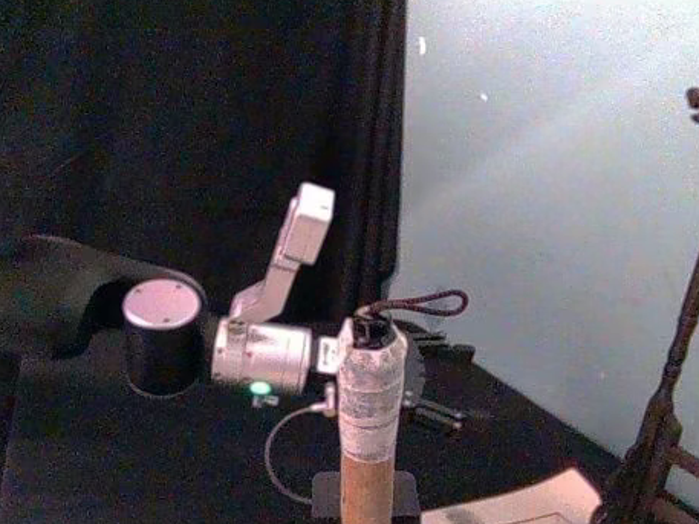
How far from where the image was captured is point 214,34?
92.3 cm

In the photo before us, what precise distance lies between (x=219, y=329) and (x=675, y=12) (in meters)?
0.525

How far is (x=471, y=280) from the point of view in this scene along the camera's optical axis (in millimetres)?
903

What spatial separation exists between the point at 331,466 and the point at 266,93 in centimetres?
62.8

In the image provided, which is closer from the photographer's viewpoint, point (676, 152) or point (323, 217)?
point (323, 217)

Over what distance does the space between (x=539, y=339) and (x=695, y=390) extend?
21.8cm

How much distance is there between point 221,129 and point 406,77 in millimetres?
333

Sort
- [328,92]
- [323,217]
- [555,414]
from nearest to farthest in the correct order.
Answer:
[323,217] → [555,414] → [328,92]

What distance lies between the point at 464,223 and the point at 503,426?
33.0 cm

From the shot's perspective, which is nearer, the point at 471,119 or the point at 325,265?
the point at 471,119

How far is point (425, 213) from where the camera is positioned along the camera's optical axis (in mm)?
1012

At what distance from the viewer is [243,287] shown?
3.378 feet

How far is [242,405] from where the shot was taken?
0.701 metres

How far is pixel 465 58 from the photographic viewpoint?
2.961 feet

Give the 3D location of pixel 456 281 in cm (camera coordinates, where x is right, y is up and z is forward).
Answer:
(16.6, -3.2, 93.9)

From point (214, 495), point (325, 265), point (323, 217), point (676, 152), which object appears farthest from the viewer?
point (325, 265)

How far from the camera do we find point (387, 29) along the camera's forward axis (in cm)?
103.9

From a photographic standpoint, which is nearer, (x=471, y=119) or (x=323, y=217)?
(x=323, y=217)

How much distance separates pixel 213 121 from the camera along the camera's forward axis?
3.104ft

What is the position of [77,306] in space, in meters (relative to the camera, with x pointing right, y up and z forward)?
(-0.214, -0.035, 0.465)

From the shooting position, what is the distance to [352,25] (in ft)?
3.405

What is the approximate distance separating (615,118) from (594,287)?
0.188m

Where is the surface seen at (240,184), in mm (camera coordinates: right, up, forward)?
(-178, 127, 990)
